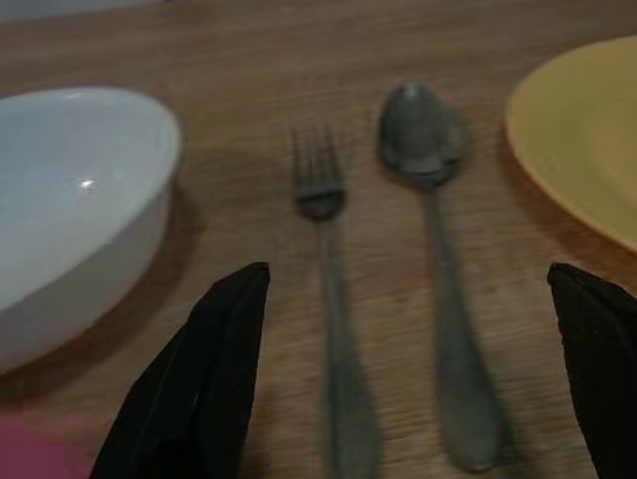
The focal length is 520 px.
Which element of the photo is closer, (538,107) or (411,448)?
(411,448)

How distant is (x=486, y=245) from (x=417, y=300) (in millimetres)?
36

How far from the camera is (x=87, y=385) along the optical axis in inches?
6.75

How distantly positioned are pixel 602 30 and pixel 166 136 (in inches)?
11.23

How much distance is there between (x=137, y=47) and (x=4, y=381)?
29.2cm

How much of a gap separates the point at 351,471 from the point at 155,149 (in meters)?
0.141

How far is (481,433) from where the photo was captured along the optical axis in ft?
0.453

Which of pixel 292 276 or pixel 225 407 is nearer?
pixel 225 407

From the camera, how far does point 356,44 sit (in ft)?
1.146

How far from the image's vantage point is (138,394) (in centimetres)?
7.3

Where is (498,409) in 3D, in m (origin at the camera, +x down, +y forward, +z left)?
(0.047, 0.143, -0.050)

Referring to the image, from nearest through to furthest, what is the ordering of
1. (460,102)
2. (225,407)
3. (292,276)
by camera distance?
(225,407) → (292,276) → (460,102)

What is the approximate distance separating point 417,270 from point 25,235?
0.536ft

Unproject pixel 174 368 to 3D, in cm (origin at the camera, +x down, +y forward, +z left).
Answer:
(1.8, 7.6, 2.0)

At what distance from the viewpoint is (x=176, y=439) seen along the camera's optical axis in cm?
6.7

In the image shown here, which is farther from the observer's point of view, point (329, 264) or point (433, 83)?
point (433, 83)

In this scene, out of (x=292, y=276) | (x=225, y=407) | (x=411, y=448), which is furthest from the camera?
(x=292, y=276)

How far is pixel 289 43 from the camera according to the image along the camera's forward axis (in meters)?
0.363

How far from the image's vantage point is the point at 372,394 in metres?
0.154

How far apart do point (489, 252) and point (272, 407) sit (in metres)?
0.093

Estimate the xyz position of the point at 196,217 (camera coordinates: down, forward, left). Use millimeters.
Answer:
(-10, 227, 52)

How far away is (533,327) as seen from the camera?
0.533ft

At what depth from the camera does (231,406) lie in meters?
0.083
